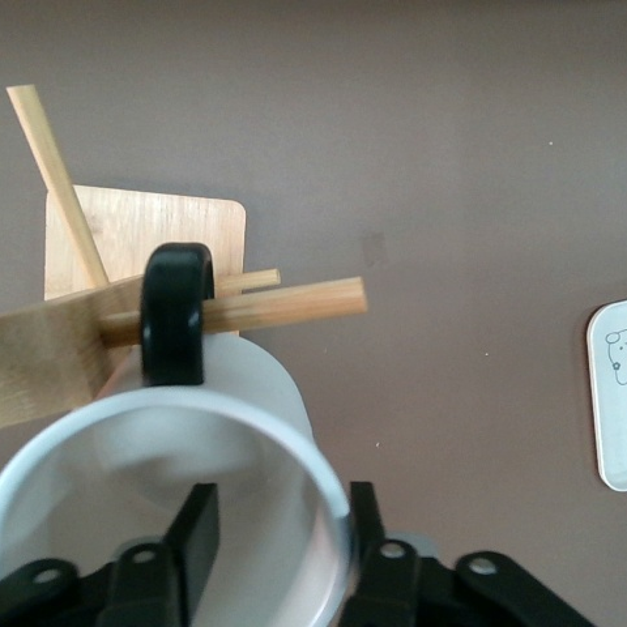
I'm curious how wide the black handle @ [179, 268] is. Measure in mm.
14 mm, roughly.

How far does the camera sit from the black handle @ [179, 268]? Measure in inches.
5.0 in from the camera.

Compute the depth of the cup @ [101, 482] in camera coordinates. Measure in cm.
Depth: 17.8 cm.

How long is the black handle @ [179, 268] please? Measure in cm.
It comes to about 3.8 cm.

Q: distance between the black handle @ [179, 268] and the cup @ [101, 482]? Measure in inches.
Around 3.8 in.

